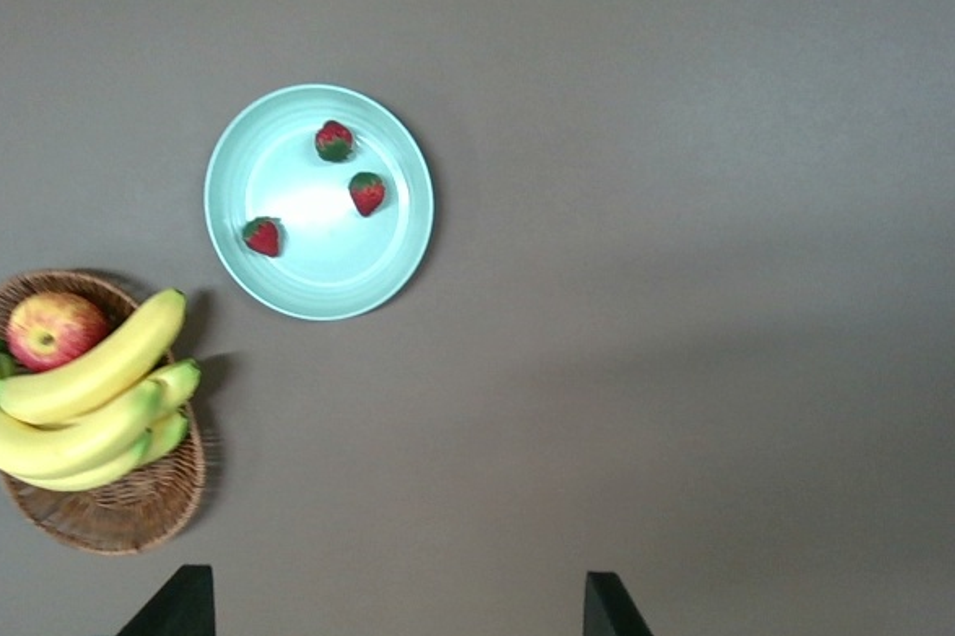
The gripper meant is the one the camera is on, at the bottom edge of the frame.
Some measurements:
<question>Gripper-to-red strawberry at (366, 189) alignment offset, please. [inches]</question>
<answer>2.0 left, 7.1 up</answer>
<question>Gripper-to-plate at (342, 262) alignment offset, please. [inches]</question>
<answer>3.1 left, 4.8 up</answer>
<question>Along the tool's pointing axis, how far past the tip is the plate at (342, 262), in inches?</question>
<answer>16.4</answer>
